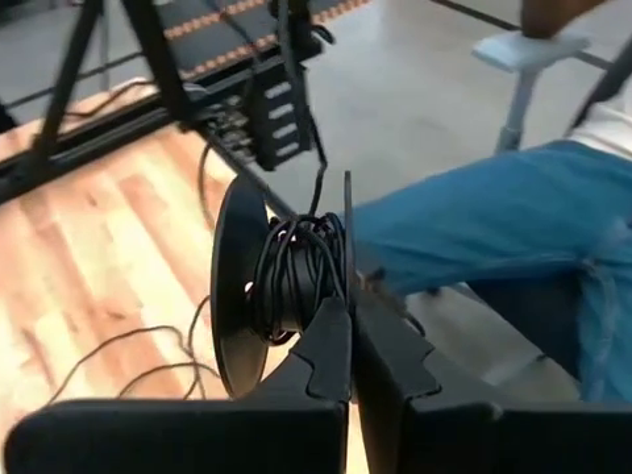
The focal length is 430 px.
the point at <291, 310>/the point at <171, 346> farther from lens: The point at <171, 346>.
depth reading for the dark disc @ <237, 303>: 135 millimetres.
far object the point at <246, 320> vs the point at <381, 58>: The point at <381, 58>.
the point at <299, 90> depth value: 779 millimetres.
depth of the point at <175, 165>: 617 millimetres.
range to the point at <473, 361>: 1103 millimetres.
point-to-point distance the dark disc @ <237, 303>–the point at <171, 346>: 335 millimetres.
the point at <381, 58> / the point at <246, 320> distance: 2251 millimetres.
